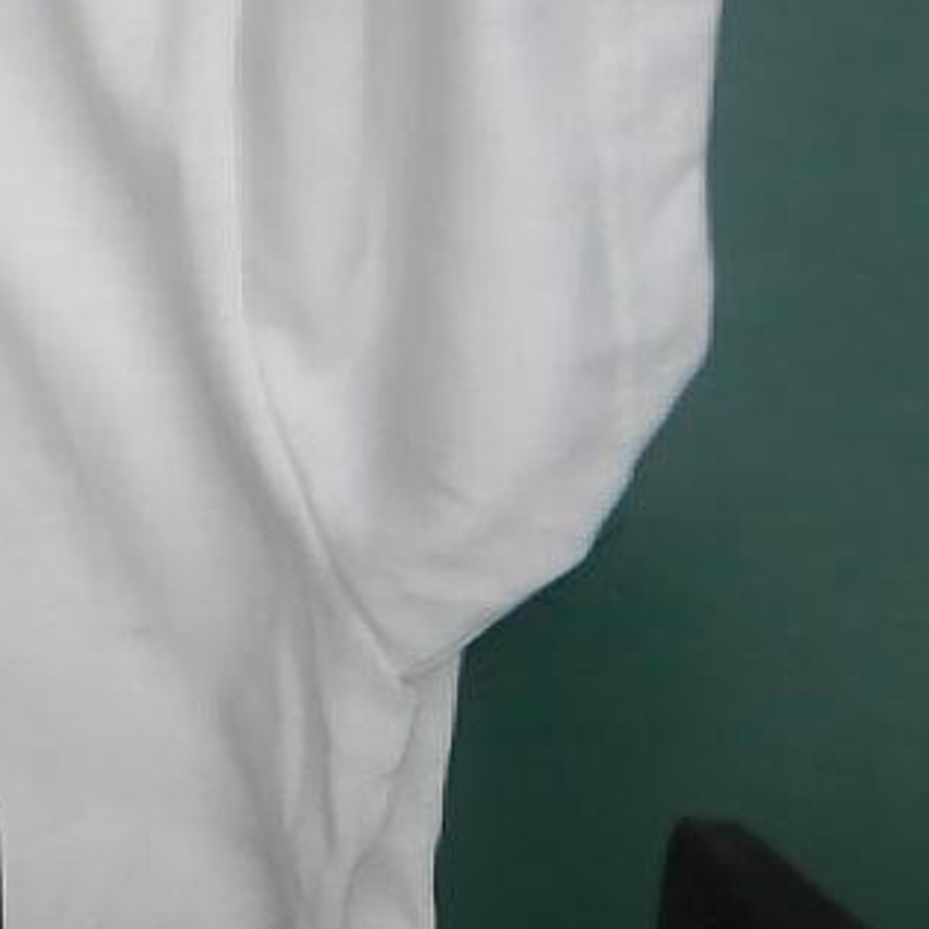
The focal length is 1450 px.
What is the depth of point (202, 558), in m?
0.249
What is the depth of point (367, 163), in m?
0.241
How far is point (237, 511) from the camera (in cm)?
24.8
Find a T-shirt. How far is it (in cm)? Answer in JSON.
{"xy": [16, 355], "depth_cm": 24.8}
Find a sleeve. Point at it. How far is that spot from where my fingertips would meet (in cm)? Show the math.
Where the fingertips would meet: at (327, 919), depth ≈ 12.2 cm
Sleeve: at (476, 75), depth ≈ 23.1 cm
Forward = object depth - fingertip depth = 23.1 - 12.2 = 10.9 cm
Right of the fingertips ≈ 2.5 cm
Down from the fingertips ≈ -10.5 cm
Distance = sqrt(forward^2 + right^2 + down^2) = sqrt(10.9^2 + 2.5^2 + (-10.5)^2) = 15.3 cm
